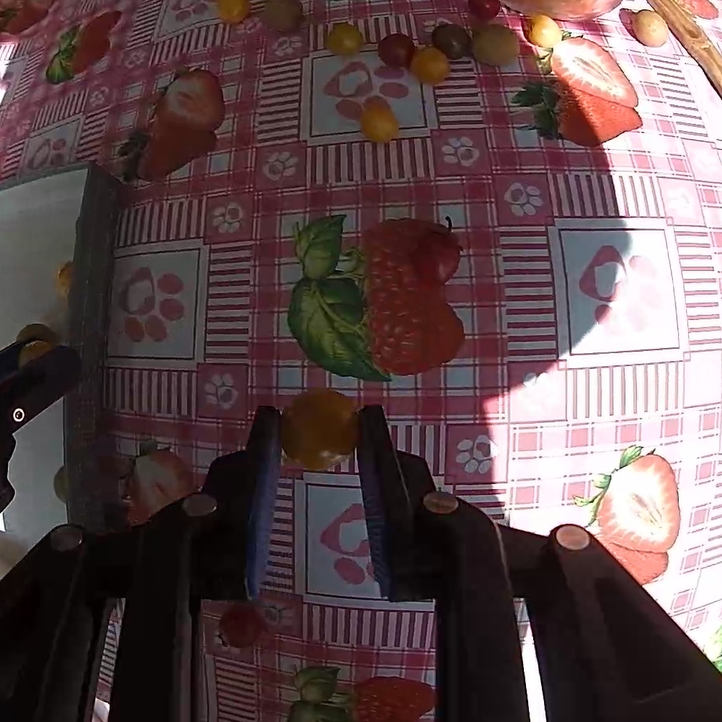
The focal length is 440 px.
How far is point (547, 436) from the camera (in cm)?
17.8
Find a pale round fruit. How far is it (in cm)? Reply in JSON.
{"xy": [641, 27], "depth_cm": 17.6}
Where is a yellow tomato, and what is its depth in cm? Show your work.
Location: (321, 423)
Edge pixels: (319, 388), (319, 470)
Span in the image = 470 - 388 = 82 px
Physical span ≈ 2.3 cm
Distance = focal length · physical span / span in the image = 440 · 2.3 / 82 = 12.3 cm
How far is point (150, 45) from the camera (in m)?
0.282
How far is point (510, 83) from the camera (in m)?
0.208
